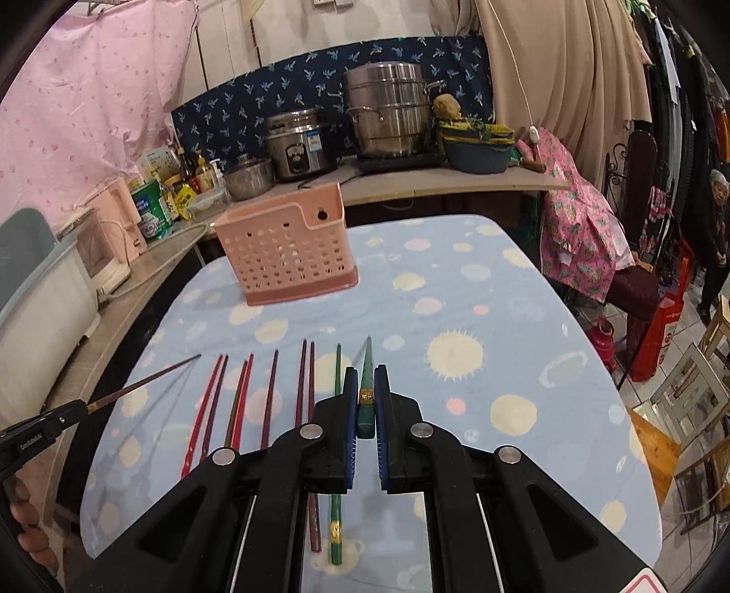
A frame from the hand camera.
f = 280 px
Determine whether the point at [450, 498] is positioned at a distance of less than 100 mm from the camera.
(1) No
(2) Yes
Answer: 2
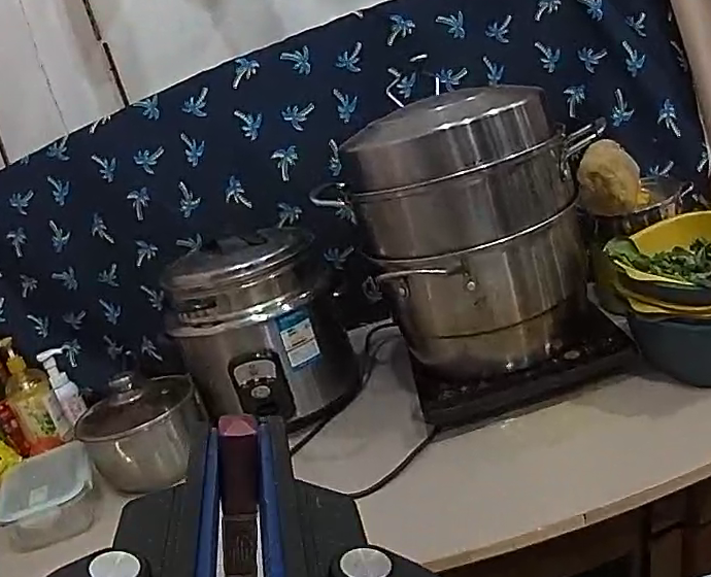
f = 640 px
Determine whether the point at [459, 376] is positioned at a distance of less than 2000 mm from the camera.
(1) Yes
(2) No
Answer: 1
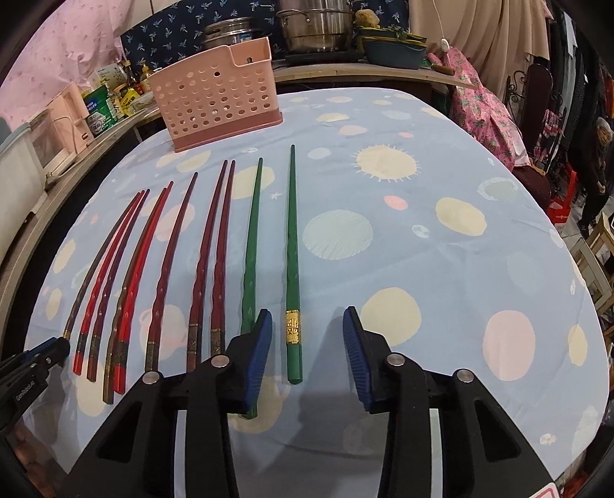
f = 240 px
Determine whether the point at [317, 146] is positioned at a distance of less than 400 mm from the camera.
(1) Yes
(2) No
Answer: 1
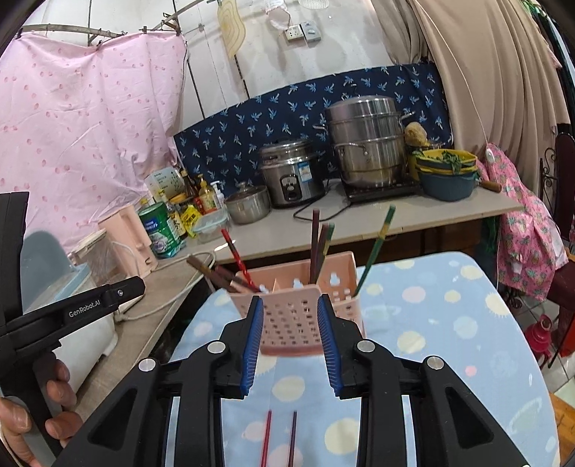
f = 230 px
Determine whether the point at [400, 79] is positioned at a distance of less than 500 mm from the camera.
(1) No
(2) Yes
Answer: 1
